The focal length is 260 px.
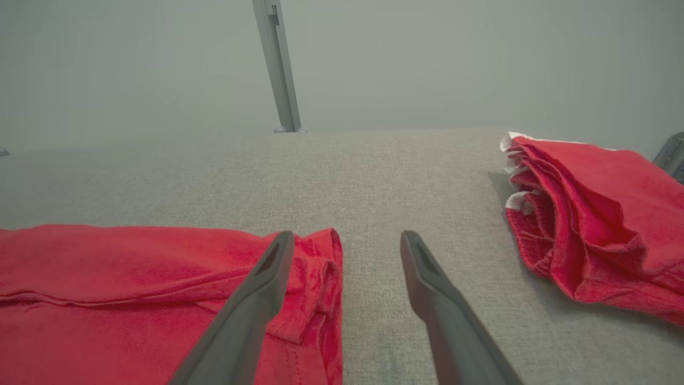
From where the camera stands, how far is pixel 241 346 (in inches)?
2.38

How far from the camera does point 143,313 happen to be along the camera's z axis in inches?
6.21

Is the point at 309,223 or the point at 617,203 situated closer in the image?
the point at 617,203

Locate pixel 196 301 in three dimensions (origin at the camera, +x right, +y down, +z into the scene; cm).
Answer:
(-8.6, 5.3, 15.8)

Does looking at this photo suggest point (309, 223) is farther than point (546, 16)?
No

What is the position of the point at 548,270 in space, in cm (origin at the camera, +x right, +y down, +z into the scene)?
(13.1, 3.6, 16.2)

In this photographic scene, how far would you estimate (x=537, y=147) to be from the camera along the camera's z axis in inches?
7.83

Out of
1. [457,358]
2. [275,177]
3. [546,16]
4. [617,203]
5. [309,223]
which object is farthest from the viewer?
[546,16]

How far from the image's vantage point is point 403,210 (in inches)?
9.16

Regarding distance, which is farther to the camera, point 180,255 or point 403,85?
point 403,85

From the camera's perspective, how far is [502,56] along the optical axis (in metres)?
0.56

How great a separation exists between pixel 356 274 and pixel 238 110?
2.195 feet

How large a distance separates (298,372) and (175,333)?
78mm

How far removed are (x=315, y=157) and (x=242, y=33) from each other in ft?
1.53

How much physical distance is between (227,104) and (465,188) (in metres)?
0.66

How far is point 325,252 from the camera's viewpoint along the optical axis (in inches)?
6.72

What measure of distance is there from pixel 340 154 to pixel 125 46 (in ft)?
2.21

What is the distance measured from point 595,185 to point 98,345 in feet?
1.04

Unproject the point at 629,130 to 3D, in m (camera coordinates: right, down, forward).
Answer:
(0.732, -0.210, 0.623)

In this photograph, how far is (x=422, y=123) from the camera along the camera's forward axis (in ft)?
2.19

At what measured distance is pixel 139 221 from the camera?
0.24m

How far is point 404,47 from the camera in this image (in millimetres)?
563

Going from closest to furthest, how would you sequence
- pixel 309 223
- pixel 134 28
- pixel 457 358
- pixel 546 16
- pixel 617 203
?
1. pixel 457 358
2. pixel 617 203
3. pixel 309 223
4. pixel 546 16
5. pixel 134 28
